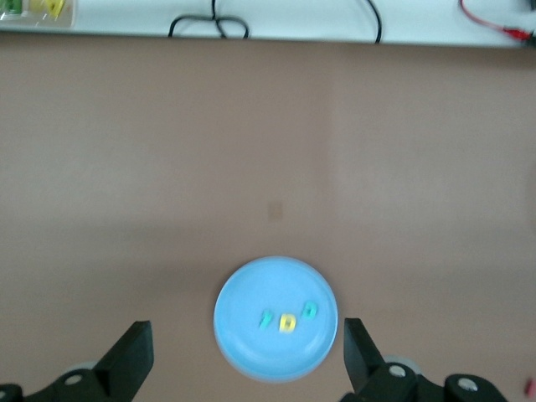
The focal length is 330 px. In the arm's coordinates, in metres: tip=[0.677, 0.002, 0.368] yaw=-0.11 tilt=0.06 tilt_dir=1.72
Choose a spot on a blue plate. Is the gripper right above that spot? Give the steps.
Blue plate: at (276, 317)
Spot straight below the gripper: (268, 235)
Offset right in the image ~ 0.011 m
Offset up in the image ~ -0.136 m
Image right, in the arm's axes = (cos(yaw), sin(yaw)) = (cos(-0.11), sin(-0.11)) = (0.994, -0.110)
Image up, in the arm's axes = (-sin(yaw), cos(yaw)) = (0.110, 0.994)
Move = offset right * image right + offset up * image up = 0.011 * (0.994, -0.110) + (-0.136) * (0.110, 0.994) = (-0.004, -0.136) m
Goal = tip + move = (0.677, 0.002) + (-0.004, -0.136) = (0.673, -0.134) m
Distance to move = sqrt((-0.004)**2 + (-0.136)**2) = 0.136 m
Lined up (within 0.02 m)? 0.136 >= 0.02, so no
